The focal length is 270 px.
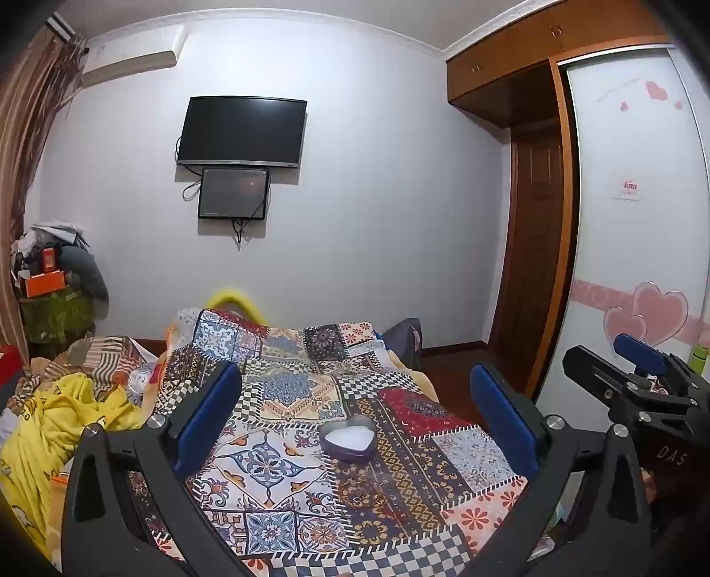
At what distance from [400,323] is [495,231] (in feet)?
3.90

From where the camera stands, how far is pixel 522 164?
179.8cm

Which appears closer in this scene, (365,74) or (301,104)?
(301,104)

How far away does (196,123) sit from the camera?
1158 mm

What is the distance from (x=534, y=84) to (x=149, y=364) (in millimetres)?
2374

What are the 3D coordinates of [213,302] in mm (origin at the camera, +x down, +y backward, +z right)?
(100, -1474, -852)

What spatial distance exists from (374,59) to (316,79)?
480mm

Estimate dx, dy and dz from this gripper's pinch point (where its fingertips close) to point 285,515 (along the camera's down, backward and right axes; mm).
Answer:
(249, -110, -87)

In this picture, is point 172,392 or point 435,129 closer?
point 172,392

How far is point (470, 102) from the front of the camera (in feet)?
5.27

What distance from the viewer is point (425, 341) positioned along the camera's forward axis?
2.08m

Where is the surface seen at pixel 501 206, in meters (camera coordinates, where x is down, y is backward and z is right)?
(-0.694, -2.064, 1.258)

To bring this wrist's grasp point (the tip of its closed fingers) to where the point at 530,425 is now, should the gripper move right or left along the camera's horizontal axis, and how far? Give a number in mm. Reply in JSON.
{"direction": "right", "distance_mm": 56}

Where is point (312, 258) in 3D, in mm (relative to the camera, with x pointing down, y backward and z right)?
(-166, -1649, -266)

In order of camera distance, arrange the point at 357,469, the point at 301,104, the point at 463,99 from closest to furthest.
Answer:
the point at 357,469 → the point at 301,104 → the point at 463,99

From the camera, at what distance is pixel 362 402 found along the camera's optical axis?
55.1 centimetres

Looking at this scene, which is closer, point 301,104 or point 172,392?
point 172,392

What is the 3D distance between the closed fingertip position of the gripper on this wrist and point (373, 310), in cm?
174.0

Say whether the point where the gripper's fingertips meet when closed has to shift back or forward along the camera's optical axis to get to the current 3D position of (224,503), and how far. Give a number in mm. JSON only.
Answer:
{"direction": "forward", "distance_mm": 102}

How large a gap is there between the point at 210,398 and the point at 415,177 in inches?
74.75

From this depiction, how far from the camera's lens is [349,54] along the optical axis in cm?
139.0

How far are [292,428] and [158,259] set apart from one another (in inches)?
56.80

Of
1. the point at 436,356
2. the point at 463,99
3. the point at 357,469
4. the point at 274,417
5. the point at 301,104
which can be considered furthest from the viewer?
the point at 436,356

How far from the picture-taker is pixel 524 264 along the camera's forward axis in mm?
1858

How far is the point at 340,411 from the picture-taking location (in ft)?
1.70

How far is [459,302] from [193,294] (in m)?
1.94

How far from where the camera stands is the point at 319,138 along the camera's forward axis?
1.49 m
